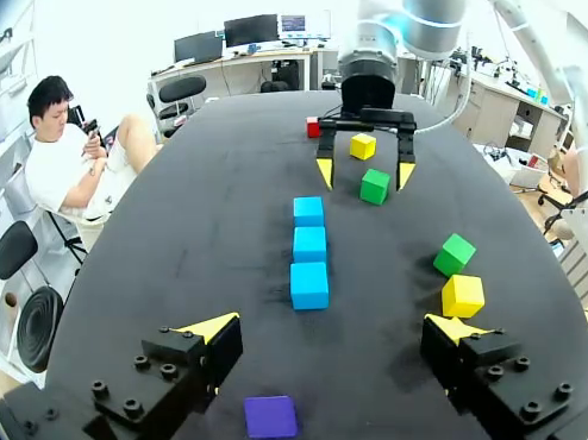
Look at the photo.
- which is nearer, the point at (213, 104) or the point at (274, 349)
Tell me briefly.
- Going with the point at (274, 349).
- Where along the depth axis is the point at (521, 161), counting from the camera? Round it. Tell me briefly.
- About 143 cm from the camera.
- What is the depth value of the point at (494, 149)? Round it. Tell me briefly.
- Estimated at 149 cm.
- Estimate depth: the point at (364, 110). Round it. Tell me briefly.
- 31 cm or so.
